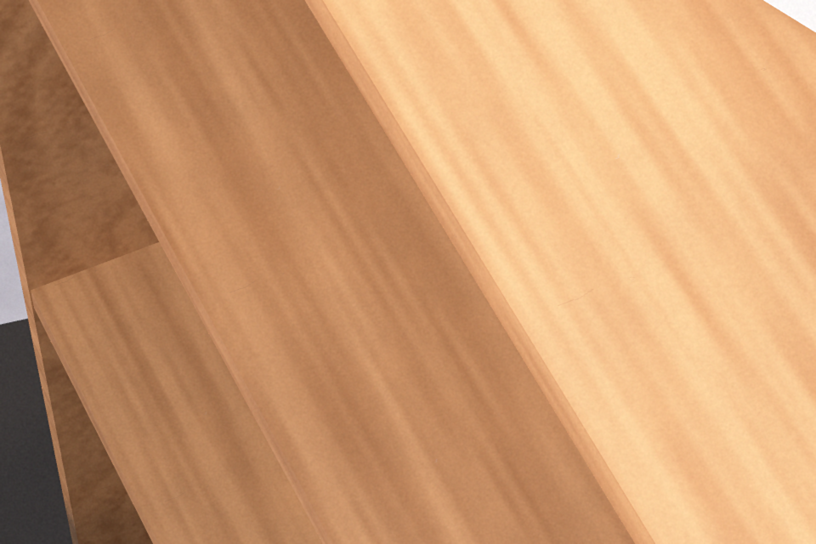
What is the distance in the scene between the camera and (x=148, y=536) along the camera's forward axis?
1.06 metres

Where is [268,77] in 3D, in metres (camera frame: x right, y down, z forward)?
(-0.029, -0.041, 0.770)

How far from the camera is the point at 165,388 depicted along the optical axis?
93.4 cm

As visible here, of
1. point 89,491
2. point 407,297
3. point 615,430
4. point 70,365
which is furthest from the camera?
point 89,491

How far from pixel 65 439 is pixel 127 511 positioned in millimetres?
45

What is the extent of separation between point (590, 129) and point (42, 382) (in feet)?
1.58

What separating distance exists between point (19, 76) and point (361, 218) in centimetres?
17.7

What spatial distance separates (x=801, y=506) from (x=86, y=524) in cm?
57.2

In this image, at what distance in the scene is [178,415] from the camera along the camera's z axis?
3.047 ft

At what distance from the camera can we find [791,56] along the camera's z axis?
539 mm

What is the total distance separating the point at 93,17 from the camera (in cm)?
78.3

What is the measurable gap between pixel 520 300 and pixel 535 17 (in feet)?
0.18

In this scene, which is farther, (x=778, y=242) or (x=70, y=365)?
(x=70, y=365)

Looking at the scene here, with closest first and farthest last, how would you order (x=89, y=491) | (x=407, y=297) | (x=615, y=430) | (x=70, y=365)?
(x=615, y=430) → (x=407, y=297) → (x=70, y=365) → (x=89, y=491)

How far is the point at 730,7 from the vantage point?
0.55m

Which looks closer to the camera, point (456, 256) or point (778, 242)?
point (778, 242)

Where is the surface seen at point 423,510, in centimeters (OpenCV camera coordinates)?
(0.3, 4.5, 69.9)

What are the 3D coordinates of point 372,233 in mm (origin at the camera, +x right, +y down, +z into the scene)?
(-7, -8, 742)

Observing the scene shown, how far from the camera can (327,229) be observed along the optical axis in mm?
743

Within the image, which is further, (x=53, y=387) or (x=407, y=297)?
(x=53, y=387)

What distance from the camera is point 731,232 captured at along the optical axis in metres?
0.52

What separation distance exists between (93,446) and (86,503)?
0.03 m

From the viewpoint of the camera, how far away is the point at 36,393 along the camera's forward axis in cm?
115.8
